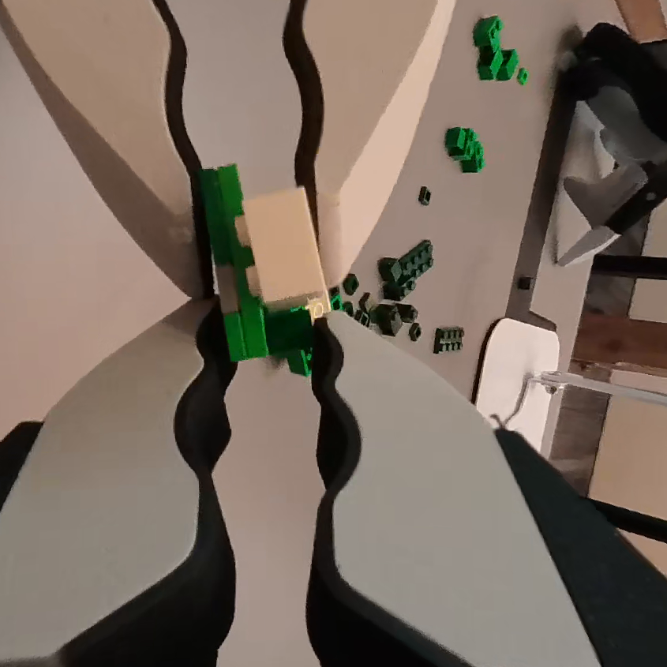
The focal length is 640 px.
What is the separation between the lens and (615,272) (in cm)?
200.2

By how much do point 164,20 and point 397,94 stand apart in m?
0.037

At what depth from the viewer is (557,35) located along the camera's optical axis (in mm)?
478

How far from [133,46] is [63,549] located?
2.84 inches

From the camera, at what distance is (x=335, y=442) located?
0.326 ft

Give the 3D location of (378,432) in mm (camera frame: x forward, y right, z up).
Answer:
(93, 6, -15)

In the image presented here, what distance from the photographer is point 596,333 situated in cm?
252.1

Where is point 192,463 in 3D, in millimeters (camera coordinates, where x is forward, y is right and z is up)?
(90, -21, -19)

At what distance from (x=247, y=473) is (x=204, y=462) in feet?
0.597

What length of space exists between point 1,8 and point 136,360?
2.20 inches

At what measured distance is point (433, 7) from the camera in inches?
3.93

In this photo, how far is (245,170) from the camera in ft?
0.812

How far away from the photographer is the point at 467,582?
0.072 metres

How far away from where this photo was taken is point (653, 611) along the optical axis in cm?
7.1

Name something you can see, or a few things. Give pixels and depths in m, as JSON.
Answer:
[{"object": "cream brick", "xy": [281, 254], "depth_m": 0.097}]
